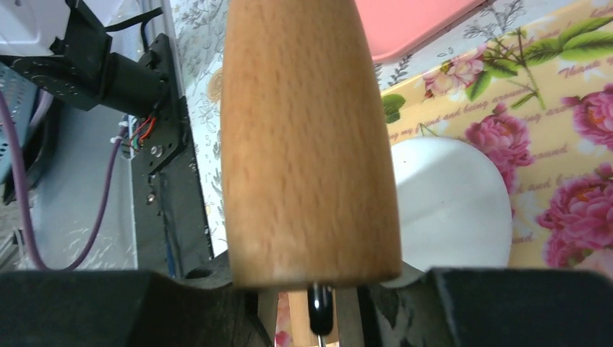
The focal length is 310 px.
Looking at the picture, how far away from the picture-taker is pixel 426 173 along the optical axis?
7.20 inches

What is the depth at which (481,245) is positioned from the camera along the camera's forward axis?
6.25 inches

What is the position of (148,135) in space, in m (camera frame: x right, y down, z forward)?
(-0.199, -0.051, 0.385)

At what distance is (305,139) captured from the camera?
0.226ft

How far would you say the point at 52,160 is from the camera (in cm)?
61.5

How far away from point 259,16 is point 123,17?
0.62 metres

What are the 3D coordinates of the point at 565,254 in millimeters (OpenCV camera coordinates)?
(115, 35, 139)

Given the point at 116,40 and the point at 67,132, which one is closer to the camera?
the point at 116,40

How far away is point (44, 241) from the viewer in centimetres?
55.6

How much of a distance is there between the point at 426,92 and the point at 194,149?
0.24 metres

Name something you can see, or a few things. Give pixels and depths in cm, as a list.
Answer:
- flat white dumpling wrapper (452, 206): 17.1 cm

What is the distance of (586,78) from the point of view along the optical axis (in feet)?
0.49

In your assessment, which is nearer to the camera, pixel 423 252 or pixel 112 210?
pixel 423 252

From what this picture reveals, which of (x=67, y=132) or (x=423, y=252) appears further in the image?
(x=67, y=132)

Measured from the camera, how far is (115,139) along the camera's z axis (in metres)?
0.45

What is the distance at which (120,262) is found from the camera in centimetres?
37.5

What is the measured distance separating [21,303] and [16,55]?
0.34 m

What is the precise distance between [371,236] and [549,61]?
0.16 m
